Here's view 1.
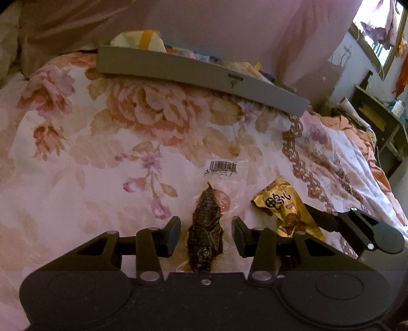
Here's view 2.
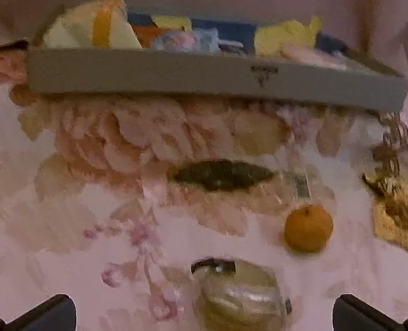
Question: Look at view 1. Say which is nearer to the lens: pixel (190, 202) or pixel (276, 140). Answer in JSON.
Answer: {"answer": "pixel (190, 202)"}

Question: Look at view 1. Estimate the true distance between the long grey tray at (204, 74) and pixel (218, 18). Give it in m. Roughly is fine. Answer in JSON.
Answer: {"answer_m": 0.34}

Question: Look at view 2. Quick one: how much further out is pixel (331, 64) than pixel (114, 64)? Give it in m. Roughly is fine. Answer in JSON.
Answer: {"answer_m": 0.07}

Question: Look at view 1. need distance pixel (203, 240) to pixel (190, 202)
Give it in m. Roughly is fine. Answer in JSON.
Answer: {"answer_m": 0.06}

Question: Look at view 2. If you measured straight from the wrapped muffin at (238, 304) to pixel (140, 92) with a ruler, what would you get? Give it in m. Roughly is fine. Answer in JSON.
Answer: {"answer_m": 0.18}

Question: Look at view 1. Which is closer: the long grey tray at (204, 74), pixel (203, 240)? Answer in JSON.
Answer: {"answer": "pixel (203, 240)"}

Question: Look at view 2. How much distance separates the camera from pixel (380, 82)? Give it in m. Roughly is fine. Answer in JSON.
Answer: {"answer_m": 0.34}

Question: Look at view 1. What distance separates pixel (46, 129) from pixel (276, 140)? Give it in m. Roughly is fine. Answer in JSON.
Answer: {"answer_m": 0.37}

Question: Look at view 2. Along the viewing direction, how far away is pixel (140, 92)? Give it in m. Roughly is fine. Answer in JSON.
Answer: {"answer_m": 0.31}

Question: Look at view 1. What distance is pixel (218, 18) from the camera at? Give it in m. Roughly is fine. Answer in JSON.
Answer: {"answer_m": 0.38}

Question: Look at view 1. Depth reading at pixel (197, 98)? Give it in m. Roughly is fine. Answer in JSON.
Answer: {"answer_m": 0.25}

